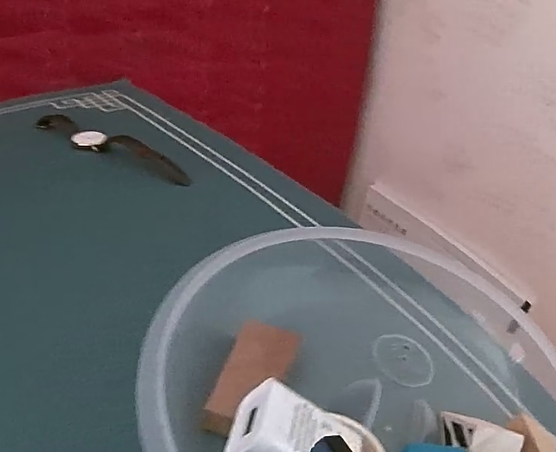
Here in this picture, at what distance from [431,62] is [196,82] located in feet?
1.407

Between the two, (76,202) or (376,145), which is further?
(376,145)

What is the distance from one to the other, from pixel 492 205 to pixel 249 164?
536mm

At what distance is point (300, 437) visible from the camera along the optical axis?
0.440 ft

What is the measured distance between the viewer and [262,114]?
2.411 ft

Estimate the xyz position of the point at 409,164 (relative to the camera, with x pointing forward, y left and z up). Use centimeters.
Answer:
(87.3, -25.4, 12.3)

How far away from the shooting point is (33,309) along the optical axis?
20.9 cm

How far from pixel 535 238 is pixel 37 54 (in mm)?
759

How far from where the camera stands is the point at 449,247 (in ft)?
2.698

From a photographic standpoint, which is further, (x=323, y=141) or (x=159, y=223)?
(x=323, y=141)

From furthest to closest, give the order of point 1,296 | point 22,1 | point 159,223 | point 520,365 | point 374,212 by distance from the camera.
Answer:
1. point 374,212
2. point 22,1
3. point 159,223
4. point 520,365
5. point 1,296

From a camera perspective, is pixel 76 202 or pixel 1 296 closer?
pixel 1 296

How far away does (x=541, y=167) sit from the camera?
667 mm

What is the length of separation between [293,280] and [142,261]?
0.285 ft

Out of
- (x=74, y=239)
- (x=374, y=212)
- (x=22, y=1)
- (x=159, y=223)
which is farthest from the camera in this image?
(x=374, y=212)

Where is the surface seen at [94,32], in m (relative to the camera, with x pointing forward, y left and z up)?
(0.501, 0.202, 0.242)

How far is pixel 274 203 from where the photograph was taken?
1.141ft

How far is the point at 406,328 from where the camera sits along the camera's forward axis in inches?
10.20

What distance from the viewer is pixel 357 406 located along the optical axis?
202 mm

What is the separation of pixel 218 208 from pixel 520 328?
21.3 cm

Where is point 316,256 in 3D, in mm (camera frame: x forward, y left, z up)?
(258, -21, -16)

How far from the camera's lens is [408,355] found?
240 millimetres

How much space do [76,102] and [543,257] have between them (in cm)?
71.3
